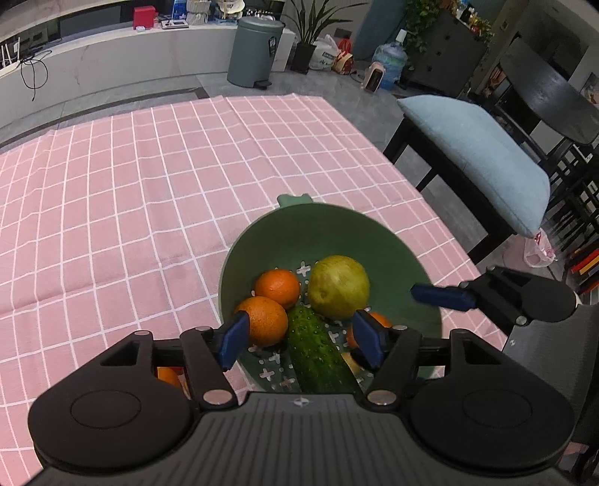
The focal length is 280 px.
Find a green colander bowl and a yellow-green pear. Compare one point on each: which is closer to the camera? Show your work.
Green colander bowl: at (337, 239), depth: about 28.8 cm
Yellow-green pear: at (339, 286), depth: about 24.3 cm
Depths: 24.3 < 28.8
Answer: yellow-green pear
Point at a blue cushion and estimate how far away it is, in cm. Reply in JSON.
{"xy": [483, 157], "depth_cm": 48.6}
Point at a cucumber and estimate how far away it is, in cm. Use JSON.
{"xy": [318, 351], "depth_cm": 18.6}
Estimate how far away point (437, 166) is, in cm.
61.1
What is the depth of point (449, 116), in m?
0.547
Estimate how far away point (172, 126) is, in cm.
39.3
